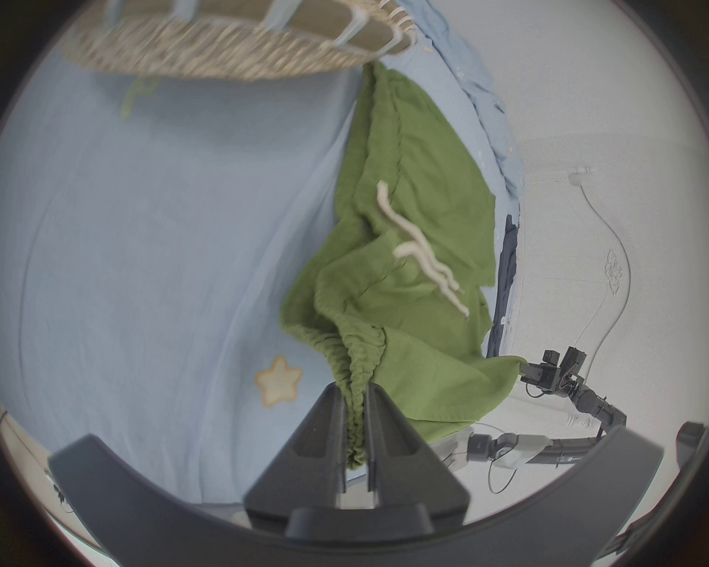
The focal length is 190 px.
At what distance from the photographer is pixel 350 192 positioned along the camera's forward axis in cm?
13.4

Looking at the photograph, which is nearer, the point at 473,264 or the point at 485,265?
the point at 473,264

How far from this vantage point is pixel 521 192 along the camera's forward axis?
2.177 feet

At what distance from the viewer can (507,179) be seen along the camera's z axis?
60.8 cm

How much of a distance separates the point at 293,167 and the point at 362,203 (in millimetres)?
55

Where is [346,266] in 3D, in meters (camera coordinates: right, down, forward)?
(-0.005, -0.011, 0.120)

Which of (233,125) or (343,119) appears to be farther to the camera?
(343,119)

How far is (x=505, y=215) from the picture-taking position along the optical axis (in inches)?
23.42

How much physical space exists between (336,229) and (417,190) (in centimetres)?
9.9

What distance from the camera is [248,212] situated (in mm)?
98

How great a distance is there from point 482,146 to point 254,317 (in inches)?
26.54

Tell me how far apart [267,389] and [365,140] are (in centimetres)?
20.4

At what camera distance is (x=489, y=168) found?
1.460 feet

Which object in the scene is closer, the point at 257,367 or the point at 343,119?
the point at 257,367

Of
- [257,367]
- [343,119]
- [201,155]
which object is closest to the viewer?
[201,155]

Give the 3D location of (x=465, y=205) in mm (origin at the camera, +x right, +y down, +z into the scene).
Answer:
(168, -117, 251)

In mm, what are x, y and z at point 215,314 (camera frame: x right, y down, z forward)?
(-77, 17, 91)

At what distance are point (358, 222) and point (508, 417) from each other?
42.70 inches

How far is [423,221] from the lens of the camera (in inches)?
7.05

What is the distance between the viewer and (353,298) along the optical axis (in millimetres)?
131

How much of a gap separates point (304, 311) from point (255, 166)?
3.69 inches

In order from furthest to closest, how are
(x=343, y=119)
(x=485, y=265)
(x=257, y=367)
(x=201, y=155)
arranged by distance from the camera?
(x=485, y=265)
(x=343, y=119)
(x=257, y=367)
(x=201, y=155)

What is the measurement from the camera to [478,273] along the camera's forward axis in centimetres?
29.8
